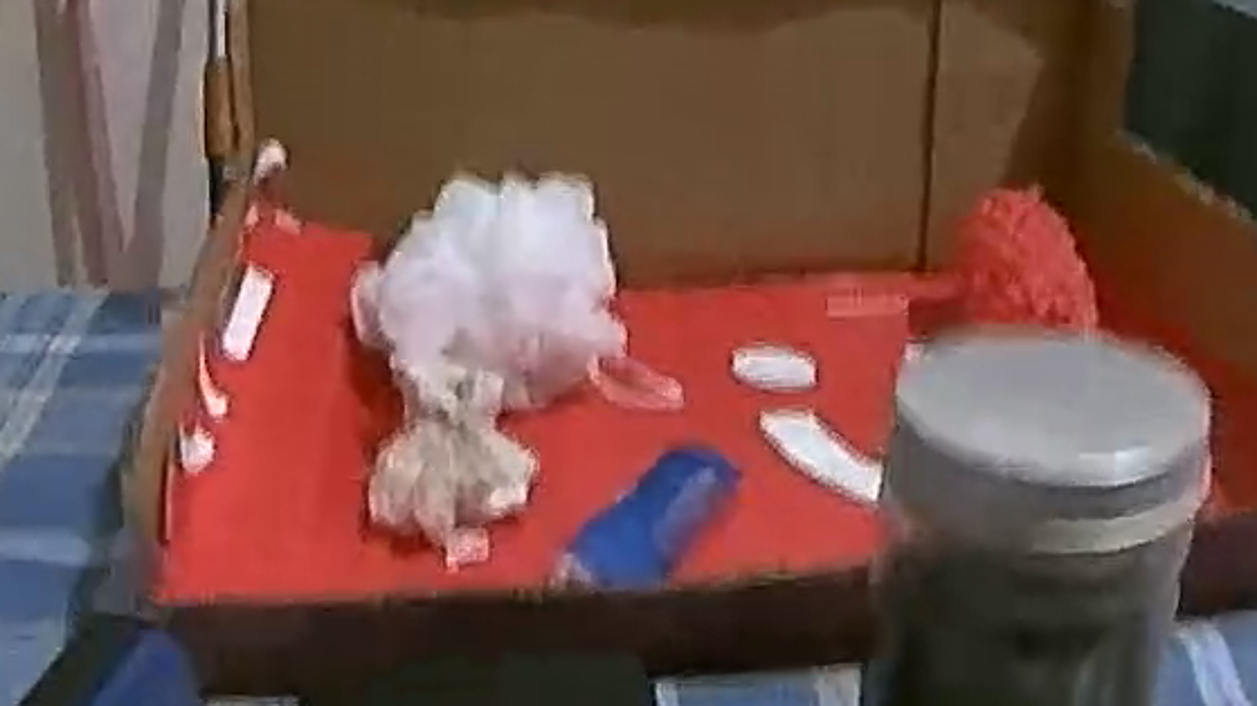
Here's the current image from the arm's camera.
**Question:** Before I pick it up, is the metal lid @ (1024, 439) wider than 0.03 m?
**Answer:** yes

